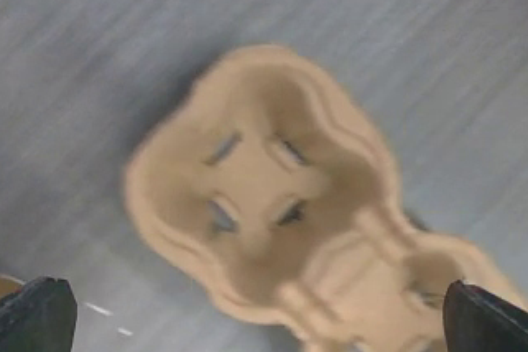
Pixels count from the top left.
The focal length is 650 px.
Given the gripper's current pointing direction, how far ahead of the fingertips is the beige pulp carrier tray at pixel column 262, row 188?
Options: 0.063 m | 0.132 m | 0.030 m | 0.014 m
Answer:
0.132 m
